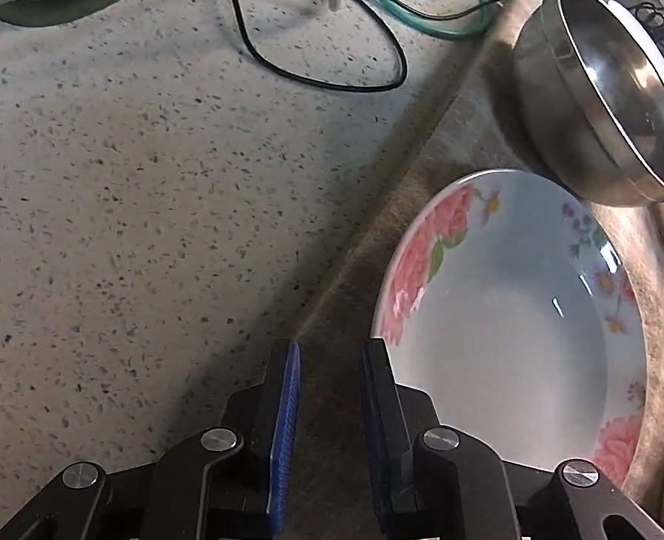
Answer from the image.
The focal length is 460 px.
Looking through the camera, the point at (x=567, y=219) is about 21 cm away.
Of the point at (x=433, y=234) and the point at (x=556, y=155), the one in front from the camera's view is the point at (x=433, y=234).
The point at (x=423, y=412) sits 9 cm from the camera.
